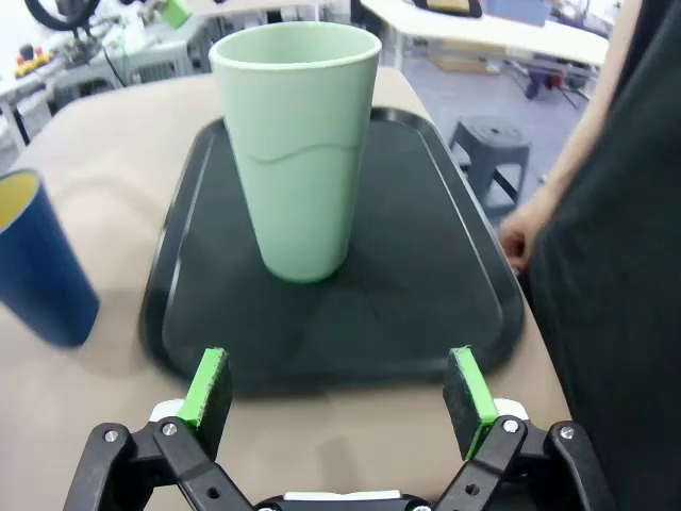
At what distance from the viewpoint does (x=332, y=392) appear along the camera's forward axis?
22.3 centimetres

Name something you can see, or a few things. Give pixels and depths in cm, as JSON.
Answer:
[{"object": "tall pale mint-green tumbler", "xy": [296, 147], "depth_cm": 18.2}, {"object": "dark blue mug", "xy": [37, 272], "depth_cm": 17.8}]

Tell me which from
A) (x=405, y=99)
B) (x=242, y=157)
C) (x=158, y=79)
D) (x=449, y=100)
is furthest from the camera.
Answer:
(x=449, y=100)

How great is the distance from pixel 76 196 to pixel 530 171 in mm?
2135

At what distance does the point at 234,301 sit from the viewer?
0.855 ft

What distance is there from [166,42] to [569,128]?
266.4 centimetres

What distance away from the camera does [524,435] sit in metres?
0.086

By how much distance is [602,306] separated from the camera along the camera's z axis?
8.52 inches

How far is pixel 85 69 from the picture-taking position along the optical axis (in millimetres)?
1140

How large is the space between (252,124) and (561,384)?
10.33 inches

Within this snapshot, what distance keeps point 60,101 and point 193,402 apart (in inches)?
71.47

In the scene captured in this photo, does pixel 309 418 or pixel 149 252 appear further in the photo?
pixel 149 252

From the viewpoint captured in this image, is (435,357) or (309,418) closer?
(309,418)

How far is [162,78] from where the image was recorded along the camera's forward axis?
129.1 centimetres

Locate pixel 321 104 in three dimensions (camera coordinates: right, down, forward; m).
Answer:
(-0.009, -0.073, 0.166)

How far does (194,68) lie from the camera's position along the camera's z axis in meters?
1.305

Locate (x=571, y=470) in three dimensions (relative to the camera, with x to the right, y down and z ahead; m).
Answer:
(0.056, 0.050, 0.072)

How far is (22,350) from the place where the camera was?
0.224 metres
